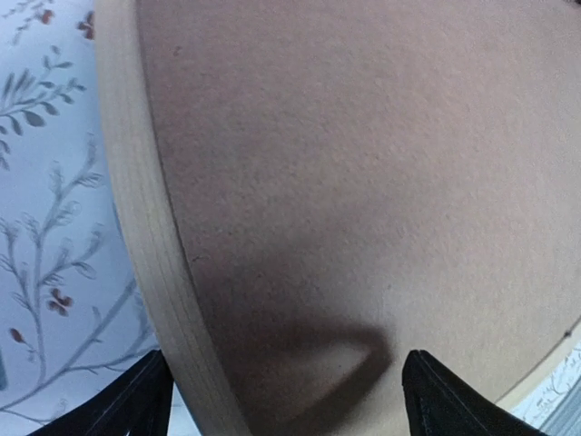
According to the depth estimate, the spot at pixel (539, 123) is 15 cm from the camera.
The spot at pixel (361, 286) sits 12 cm from the camera.
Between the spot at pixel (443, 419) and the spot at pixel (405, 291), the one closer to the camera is the spot at pixel (443, 419).
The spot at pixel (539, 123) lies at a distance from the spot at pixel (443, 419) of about 19 cm.
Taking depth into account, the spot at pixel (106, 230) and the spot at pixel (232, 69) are 8 cm apart.
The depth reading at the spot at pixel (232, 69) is 11 cm.
